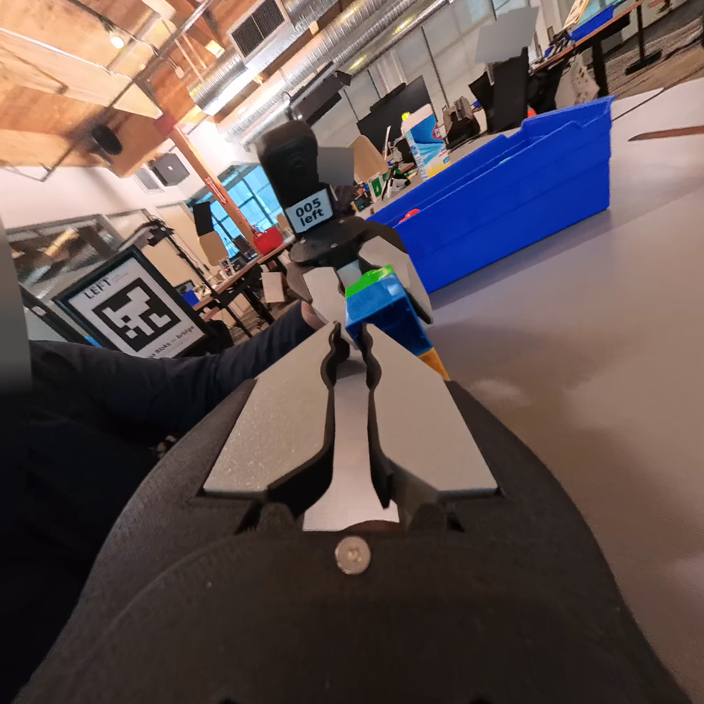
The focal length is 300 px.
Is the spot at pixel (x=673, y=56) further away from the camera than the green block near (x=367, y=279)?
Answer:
yep
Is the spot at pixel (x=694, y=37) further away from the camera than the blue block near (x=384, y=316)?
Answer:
yep
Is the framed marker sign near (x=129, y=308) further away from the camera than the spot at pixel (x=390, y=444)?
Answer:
yep
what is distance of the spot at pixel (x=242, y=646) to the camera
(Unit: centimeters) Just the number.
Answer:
4.0
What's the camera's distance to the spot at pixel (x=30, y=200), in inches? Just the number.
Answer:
136.3
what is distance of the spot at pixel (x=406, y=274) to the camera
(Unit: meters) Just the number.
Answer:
0.200
